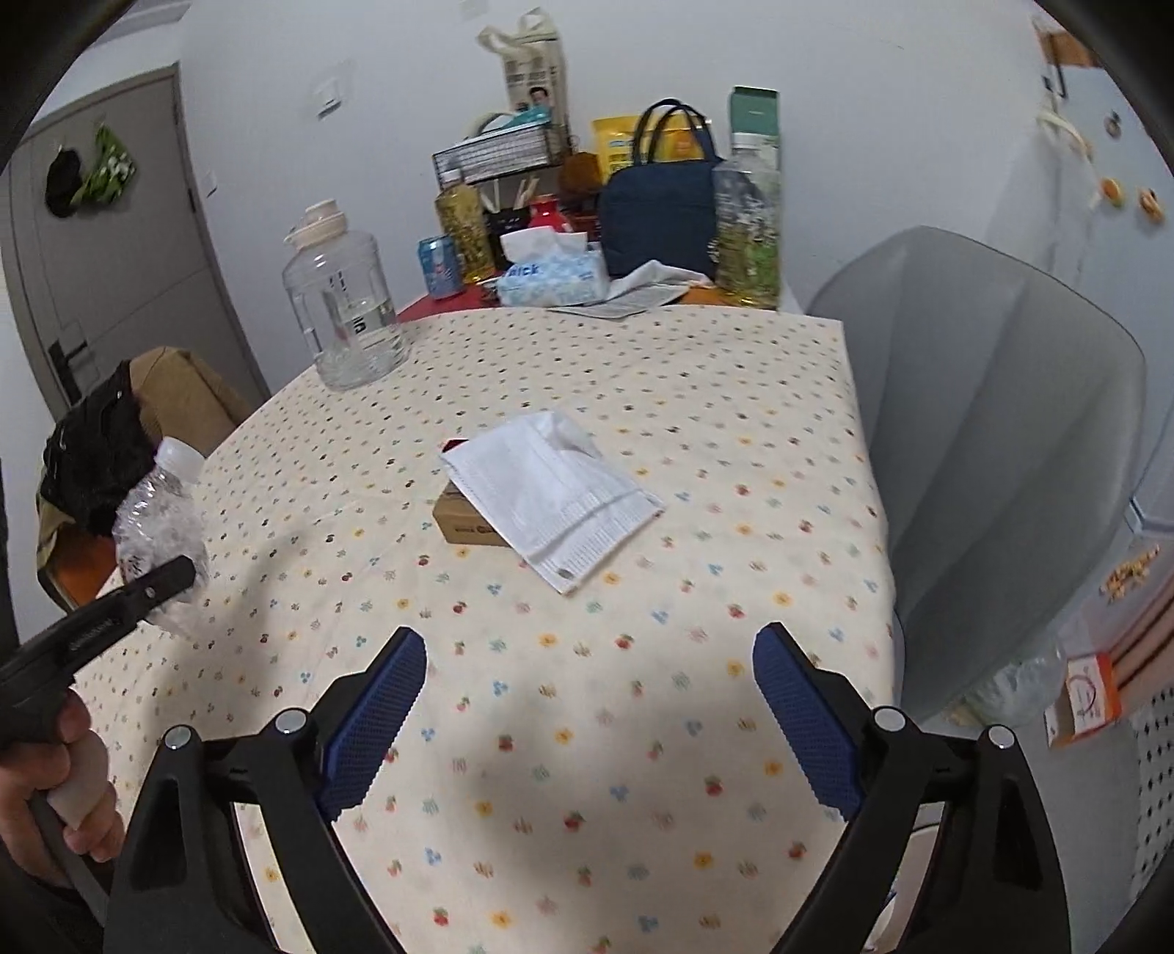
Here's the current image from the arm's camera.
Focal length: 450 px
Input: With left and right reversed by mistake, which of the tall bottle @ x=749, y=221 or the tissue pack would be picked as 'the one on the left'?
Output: the tall bottle
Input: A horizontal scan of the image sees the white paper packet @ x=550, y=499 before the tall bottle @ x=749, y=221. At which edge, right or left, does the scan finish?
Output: right
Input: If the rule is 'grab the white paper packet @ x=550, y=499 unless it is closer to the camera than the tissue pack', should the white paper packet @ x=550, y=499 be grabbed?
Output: no
